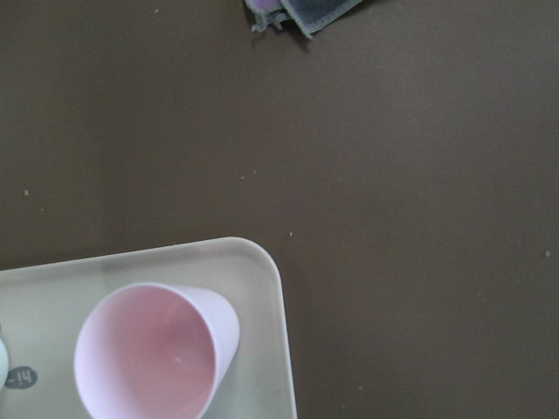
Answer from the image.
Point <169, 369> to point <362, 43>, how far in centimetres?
26.2cm.

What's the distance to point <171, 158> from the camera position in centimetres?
29.8cm.

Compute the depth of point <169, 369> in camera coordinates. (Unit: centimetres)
27.0cm.

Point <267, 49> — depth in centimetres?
29.6cm.

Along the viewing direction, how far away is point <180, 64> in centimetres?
30.5cm.

